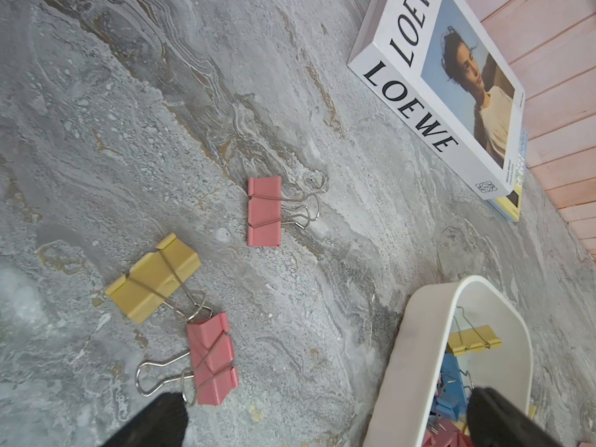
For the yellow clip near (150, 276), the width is 2.7 cm.
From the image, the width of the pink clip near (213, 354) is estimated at 2.8 cm.
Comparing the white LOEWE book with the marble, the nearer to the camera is the marble.
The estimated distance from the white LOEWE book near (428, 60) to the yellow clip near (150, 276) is 32.6 cm.
